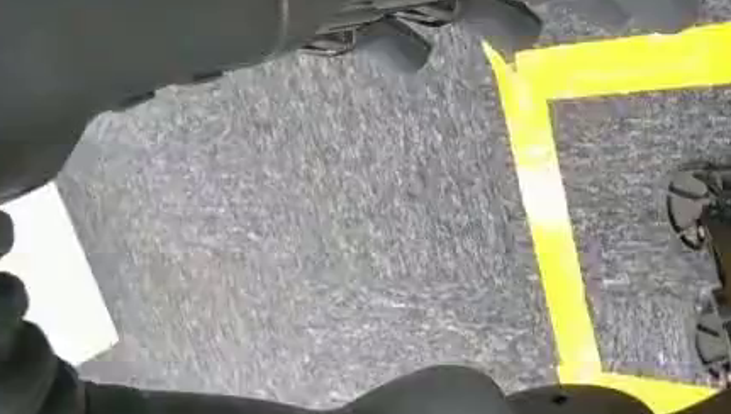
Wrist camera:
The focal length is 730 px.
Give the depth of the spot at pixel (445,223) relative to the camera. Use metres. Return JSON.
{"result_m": 1.03}
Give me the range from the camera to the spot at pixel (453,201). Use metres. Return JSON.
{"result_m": 1.00}
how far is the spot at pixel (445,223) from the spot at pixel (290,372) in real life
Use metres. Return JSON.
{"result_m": 0.59}
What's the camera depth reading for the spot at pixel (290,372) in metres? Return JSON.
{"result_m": 1.47}
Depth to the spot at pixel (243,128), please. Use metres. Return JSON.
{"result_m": 1.25}
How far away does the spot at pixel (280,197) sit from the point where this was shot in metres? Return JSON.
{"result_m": 1.26}
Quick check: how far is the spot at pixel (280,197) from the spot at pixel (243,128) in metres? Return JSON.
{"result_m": 0.13}
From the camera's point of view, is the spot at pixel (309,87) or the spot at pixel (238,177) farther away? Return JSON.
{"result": "spot at pixel (238,177)"}
